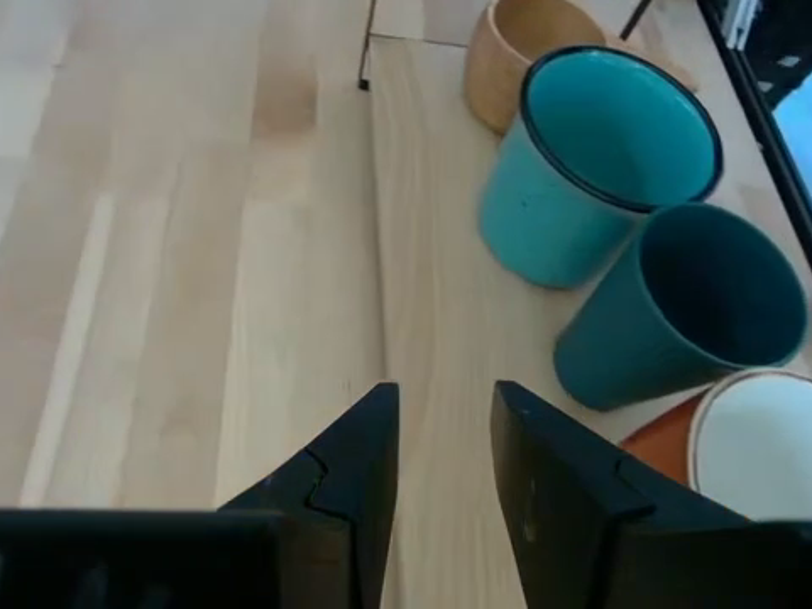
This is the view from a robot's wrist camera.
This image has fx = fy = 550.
Homework: in the wrist camera image, how far above or below the gripper axis is the tan wooden long-handled cup @ (525, 27)?
Answer: 11.3 centimetres up
Would the gripper have to move left or right to meet the tan wooden long-handled cup @ (525, 27)?
Answer: right
For alignment with the green cup @ (691, 315), is a left correction of the hand required? Yes or no?
Answer: no
How far must the end effector move forward until its tips are level with the tan wooden long-handled cup @ (525, 27)?
Answer: 34.2 centimetres
